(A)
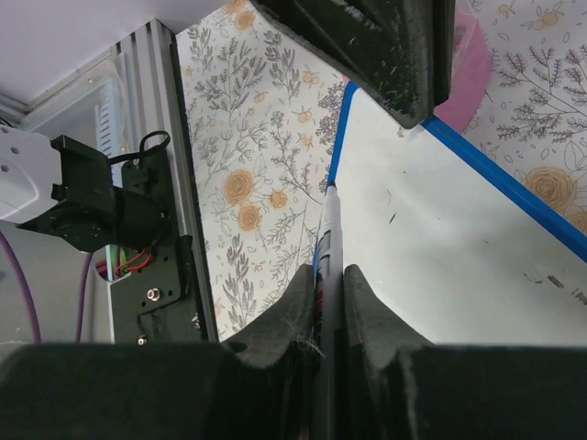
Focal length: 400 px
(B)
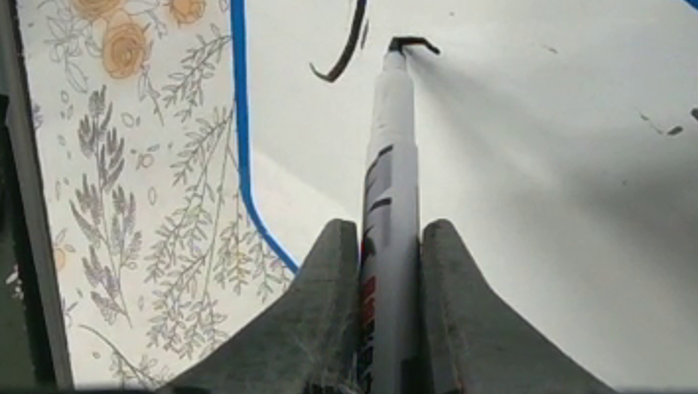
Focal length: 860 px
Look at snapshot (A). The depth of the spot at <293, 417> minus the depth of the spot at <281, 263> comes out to -33 centimeters.
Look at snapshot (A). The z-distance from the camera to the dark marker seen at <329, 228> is 16 centimeters.
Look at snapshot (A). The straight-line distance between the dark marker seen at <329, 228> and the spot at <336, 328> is 6 centimeters.
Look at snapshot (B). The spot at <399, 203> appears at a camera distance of 15 centimeters.
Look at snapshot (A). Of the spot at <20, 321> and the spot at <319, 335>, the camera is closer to the spot at <319, 335>.
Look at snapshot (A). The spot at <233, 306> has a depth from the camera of 42 centimeters.
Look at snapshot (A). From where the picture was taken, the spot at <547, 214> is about 14 centimeters away.
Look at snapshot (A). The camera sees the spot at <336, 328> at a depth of 11 centimeters.
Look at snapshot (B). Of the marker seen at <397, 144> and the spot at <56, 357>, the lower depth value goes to the marker seen at <397, 144>.
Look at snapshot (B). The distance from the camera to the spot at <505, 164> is 18 centimeters.
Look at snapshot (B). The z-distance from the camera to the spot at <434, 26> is 17 centimeters.
